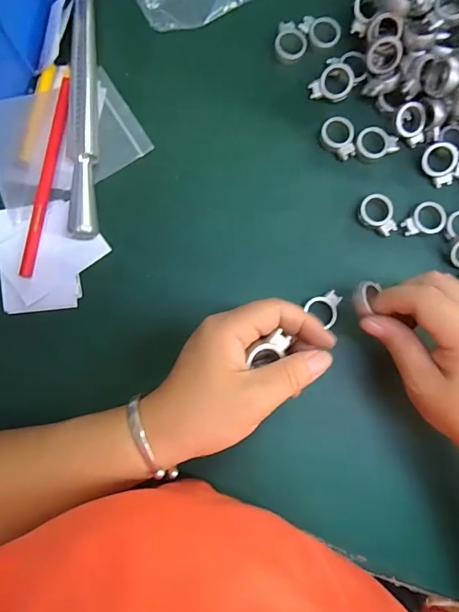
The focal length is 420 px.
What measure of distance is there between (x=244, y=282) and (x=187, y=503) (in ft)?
0.553

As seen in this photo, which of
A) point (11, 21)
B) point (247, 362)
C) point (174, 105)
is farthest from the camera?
point (174, 105)

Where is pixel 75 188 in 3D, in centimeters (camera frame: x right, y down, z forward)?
(-11.4, -8.7, 30.9)

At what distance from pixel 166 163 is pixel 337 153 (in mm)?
137

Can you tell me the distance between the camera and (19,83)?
1.030 ft

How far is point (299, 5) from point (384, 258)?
0.221 meters

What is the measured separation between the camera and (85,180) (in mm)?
313

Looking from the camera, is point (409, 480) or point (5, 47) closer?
point (5, 47)

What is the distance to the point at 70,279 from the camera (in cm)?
31.6

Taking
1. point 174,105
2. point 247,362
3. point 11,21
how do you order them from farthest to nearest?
1. point 174,105
2. point 11,21
3. point 247,362

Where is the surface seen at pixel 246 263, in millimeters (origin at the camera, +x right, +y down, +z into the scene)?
(13, -34, 337)

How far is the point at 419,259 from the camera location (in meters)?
0.333

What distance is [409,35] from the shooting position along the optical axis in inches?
12.68

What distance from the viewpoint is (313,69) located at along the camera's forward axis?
13.43 inches

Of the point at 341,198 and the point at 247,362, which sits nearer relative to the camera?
the point at 247,362

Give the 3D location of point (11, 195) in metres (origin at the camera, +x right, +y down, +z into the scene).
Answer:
(-0.159, -0.081, 0.304)

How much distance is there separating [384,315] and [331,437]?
0.366 ft

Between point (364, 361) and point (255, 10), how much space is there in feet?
0.981

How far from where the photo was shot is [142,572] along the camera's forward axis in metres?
0.169

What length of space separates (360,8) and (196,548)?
1.308 ft

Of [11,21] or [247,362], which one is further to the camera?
[11,21]

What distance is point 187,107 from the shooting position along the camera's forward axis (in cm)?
33.7

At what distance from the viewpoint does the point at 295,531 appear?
268 mm
